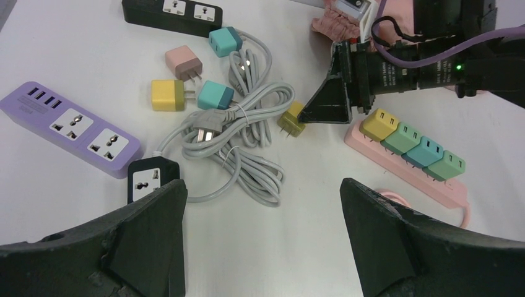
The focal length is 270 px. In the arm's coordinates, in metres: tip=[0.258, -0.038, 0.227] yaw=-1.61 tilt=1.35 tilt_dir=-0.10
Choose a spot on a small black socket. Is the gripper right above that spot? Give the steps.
Small black socket: pixel (148, 176)
Spot straight below the gripper: (220, 238)
Error right in the picture ~ -0.089 m
Error up in the picture ~ 0.057 m
Picture right, in the arm's axes = (cos(yaw), sin(yaw)) = (cos(-1.61), sin(-1.61)) = (-0.039, -0.999)
Picture up, in the arm's axes = (-sin(yaw), cos(yaw)) = (0.999, -0.039)
Move = error right * picture right + error up * picture up = -0.089 * (-0.039, -0.999) + 0.057 * (0.999, -0.039) = (0.060, 0.087) m
Goal = tip + move = (0.258, -0.038) + (0.060, 0.087) = (0.318, 0.049) m
Length of the move = sqrt(0.060**2 + 0.087**2) = 0.106 m
Lined up (within 0.02 m)? 0.106 >= 0.02, so no
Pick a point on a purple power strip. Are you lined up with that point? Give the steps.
Purple power strip: pixel (68, 127)
Spot straight below the gripper: (220, 238)
Error right in the picture ~ -0.195 m
Error up in the picture ~ 0.119 m
Picture right, in the arm's axes = (cos(yaw), sin(yaw)) = (cos(-1.61), sin(-1.61)) = (-0.039, -0.999)
Picture up, in the arm's axes = (-sin(yaw), cos(yaw)) = (0.999, -0.039)
Move = error right * picture right + error up * picture up = -0.195 * (-0.039, -0.999) + 0.119 * (0.999, -0.039) = (0.126, 0.190) m
Goal = tip + move = (0.258, -0.038) + (0.126, 0.190) = (0.384, 0.152) m
Length of the move = sqrt(0.126**2 + 0.190**2) = 0.228 m
Lined up (within 0.02 m)? 0.228 >= 0.02, so no
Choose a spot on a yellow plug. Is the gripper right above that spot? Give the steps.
Yellow plug: pixel (379, 124)
Spot straight below the gripper: (220, 238)
Error right in the picture ~ 0.226 m
Error up in the picture ~ 0.166 m
Picture right, in the arm's axes = (cos(yaw), sin(yaw)) = (cos(-1.61), sin(-1.61)) = (-0.039, -0.999)
Picture up, in the arm's axes = (-sin(yaw), cos(yaw)) = (0.999, -0.039)
Move = error right * picture right + error up * picture up = 0.226 * (-0.039, -0.999) + 0.166 * (0.999, -0.039) = (0.157, -0.232) m
Goal = tip + move = (0.258, -0.038) + (0.157, -0.232) = (0.415, -0.270) m
Length of the move = sqrt(0.157**2 + (-0.232)**2) = 0.280 m
Lined up (within 0.02 m)? 0.280 >= 0.02, so no
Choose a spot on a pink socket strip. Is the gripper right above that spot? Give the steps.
Pink socket strip: pixel (391, 162)
Spot straight below the gripper: (220, 238)
Error right in the picture ~ 0.271 m
Error up in the picture ~ 0.126 m
Picture right, in the arm's axes = (cos(yaw), sin(yaw)) = (cos(-1.61), sin(-1.61)) = (-0.039, -0.999)
Picture up, in the arm's axes = (-sin(yaw), cos(yaw)) = (0.999, -0.039)
Move = error right * picture right + error up * picture up = 0.271 * (-0.039, -0.999) + 0.126 * (0.999, -0.039) = (0.115, -0.276) m
Goal = tip + move = (0.258, -0.038) + (0.115, -0.276) = (0.373, -0.314) m
Length of the move = sqrt(0.115**2 + (-0.276)**2) = 0.299 m
Lined up (within 0.02 m)? 0.299 >= 0.02, so no
